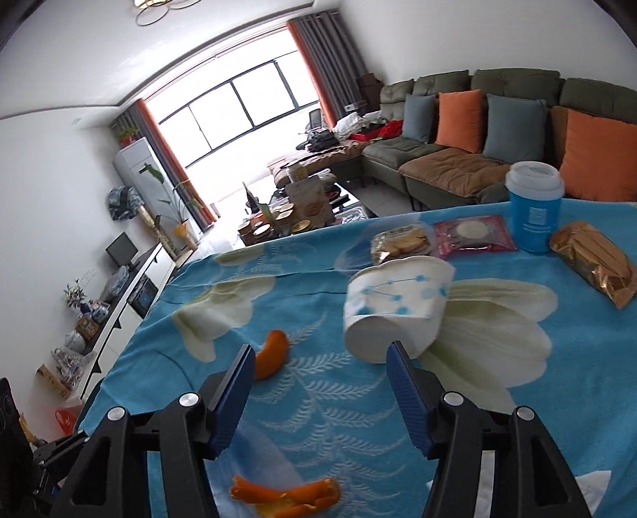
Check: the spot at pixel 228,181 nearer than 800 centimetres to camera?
yes
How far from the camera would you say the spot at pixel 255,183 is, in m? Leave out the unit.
4.55
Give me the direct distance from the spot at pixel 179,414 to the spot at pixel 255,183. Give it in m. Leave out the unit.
4.83
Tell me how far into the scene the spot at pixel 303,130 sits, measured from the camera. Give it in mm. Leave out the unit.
4429
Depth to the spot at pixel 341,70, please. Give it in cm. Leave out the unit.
291
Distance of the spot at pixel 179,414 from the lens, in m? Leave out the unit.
0.06
